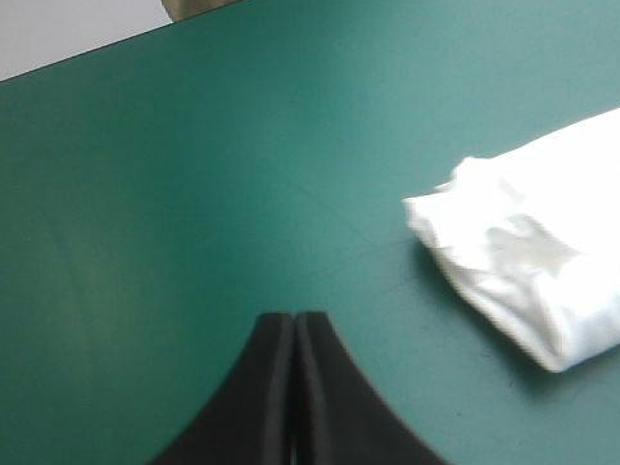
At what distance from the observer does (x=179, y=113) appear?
621 millimetres

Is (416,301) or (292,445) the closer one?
(292,445)

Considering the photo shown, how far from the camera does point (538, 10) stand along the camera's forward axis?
59.9cm

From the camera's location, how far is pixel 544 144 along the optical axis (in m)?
0.520

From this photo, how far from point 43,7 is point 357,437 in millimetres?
2226

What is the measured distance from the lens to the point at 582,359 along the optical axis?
0.448 meters

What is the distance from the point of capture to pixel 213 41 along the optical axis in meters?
0.656

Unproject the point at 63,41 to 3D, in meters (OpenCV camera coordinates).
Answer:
(-0.756, -0.586, 1.906)

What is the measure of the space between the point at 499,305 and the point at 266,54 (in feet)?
1.111

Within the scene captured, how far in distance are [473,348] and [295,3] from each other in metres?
0.400

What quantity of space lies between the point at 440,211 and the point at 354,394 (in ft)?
1.372

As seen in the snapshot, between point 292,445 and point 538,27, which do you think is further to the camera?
point 538,27

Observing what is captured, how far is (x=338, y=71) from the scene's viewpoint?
0.610 m

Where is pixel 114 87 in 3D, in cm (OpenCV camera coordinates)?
(-20.3, -15.1, 65.0)

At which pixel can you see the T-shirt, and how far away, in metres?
[580, 242], 0.477 metres

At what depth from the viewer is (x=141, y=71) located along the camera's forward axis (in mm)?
655

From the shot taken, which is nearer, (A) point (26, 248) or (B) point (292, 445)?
(B) point (292, 445)

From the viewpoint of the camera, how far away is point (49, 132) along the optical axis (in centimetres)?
63.9
